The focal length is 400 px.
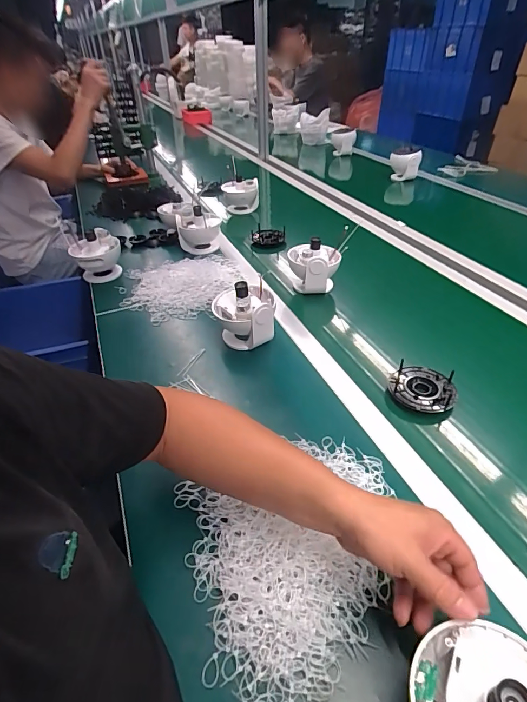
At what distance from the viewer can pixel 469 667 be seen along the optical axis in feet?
1.020

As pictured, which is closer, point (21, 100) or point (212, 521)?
point (212, 521)

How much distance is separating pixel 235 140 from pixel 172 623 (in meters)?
2.256

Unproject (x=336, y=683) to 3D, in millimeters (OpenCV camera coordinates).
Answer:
(66, 299, 355)

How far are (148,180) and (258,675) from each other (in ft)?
4.971

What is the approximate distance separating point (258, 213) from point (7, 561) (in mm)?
1289

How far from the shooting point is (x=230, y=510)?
0.477 meters

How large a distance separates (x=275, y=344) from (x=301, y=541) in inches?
15.11

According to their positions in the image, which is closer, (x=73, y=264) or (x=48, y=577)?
(x=48, y=577)

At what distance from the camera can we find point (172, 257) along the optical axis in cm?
105.1

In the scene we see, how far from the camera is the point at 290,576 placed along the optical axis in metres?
0.402

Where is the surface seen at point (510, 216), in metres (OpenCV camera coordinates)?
(0.838, -0.458, 1.343)

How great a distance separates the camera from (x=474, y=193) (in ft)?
4.725

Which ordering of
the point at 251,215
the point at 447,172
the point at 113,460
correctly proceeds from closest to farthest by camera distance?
1. the point at 113,460
2. the point at 251,215
3. the point at 447,172

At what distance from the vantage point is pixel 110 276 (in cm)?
97.4

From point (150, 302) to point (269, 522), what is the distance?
0.579 metres

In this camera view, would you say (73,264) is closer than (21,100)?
No

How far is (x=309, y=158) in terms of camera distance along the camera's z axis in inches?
84.33

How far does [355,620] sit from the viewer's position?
0.389 m

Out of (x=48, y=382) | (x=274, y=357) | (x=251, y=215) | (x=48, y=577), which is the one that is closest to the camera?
(x=48, y=577)

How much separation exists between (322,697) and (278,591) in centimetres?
8.8

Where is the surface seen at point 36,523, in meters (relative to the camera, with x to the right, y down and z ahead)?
(-0.145, 0.111, 0.254)

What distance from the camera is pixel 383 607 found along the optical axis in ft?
1.314
